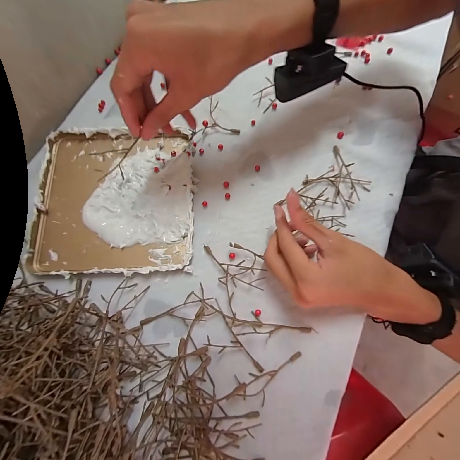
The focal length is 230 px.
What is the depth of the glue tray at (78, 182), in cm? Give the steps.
Endpoints: (36, 205), (193, 205)
Real size: about 19.5 cm
Size in the image = 193 - 36 = 157 px
Distance from the camera = focal length * real size / size in the image = 230 * 19.5 / 157 = 28.6 cm
